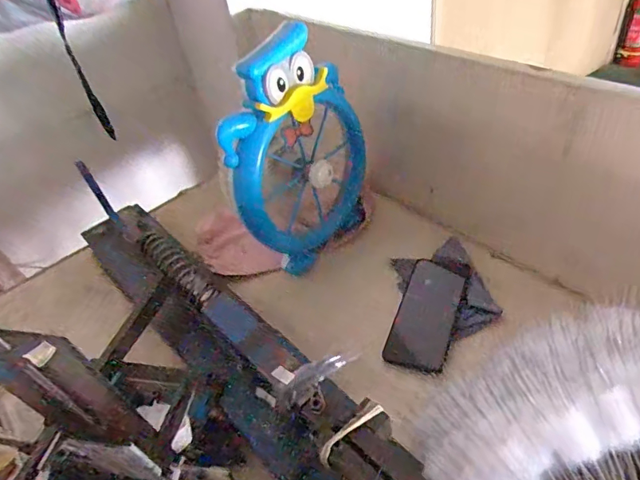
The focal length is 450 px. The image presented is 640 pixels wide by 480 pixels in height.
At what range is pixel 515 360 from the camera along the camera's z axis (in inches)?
15.41

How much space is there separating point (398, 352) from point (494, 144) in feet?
0.952

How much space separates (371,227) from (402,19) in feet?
3.150

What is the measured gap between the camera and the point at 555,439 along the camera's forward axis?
12.92 inches

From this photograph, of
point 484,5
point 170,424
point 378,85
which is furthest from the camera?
point 484,5

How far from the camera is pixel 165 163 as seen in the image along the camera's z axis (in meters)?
1.144

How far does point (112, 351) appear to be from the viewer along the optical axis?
535 millimetres

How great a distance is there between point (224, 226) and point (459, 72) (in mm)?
433

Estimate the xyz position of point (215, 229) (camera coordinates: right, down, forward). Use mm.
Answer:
(-168, -17, 750)

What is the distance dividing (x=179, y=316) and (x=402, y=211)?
35.8 centimetres

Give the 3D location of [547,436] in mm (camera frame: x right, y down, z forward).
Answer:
(174, 151, 329)

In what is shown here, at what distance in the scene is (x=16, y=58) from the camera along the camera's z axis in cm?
81.1

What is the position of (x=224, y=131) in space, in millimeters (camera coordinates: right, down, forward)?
(-106, -123, 520)

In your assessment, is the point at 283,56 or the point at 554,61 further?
the point at 554,61

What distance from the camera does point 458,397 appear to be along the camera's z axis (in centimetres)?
40.8

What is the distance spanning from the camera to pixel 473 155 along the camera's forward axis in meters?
0.595

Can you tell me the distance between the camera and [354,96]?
63.9 cm

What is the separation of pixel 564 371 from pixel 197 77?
1.044 metres

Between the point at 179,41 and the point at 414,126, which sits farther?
the point at 179,41

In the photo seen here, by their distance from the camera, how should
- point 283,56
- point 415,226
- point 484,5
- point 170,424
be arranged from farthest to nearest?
point 484,5 → point 415,226 → point 283,56 → point 170,424

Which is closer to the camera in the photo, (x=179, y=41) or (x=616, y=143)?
(x=616, y=143)

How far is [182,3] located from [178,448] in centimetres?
92.3

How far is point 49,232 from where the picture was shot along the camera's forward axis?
1.162 meters
